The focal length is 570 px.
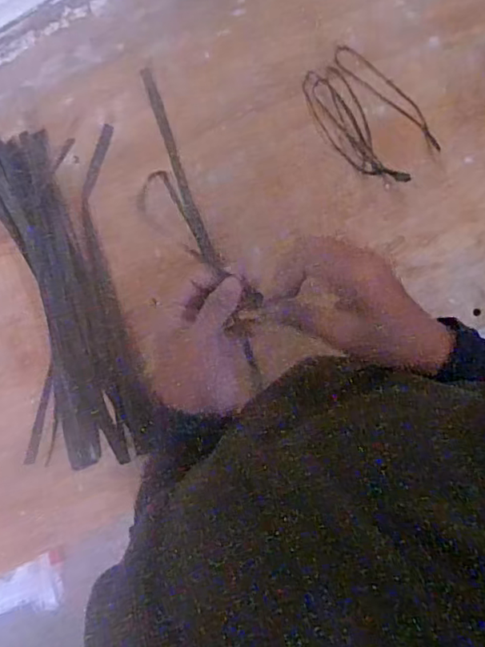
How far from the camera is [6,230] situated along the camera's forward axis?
1.860ft

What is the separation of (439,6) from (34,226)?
442 millimetres

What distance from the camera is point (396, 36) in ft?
1.82

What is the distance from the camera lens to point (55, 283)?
0.55 meters

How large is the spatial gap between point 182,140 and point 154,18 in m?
0.12

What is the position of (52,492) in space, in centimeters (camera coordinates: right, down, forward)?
(-19.2, 17.1, 56.8)

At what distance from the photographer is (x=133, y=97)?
567 mm

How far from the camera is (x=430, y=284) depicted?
1.795 feet

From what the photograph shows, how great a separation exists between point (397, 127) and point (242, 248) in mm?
188

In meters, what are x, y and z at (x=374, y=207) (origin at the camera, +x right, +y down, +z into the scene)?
(0.129, -0.112, 0.552)

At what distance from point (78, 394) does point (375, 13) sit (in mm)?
470

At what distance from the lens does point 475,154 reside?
1.798ft

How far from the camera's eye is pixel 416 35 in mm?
553

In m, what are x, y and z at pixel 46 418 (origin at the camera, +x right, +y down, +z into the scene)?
(-0.197, 0.095, 0.566)

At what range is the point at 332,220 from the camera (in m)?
0.56

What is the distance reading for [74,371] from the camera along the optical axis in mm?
557

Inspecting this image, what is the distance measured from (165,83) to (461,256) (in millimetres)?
335

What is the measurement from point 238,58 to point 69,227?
23.4cm
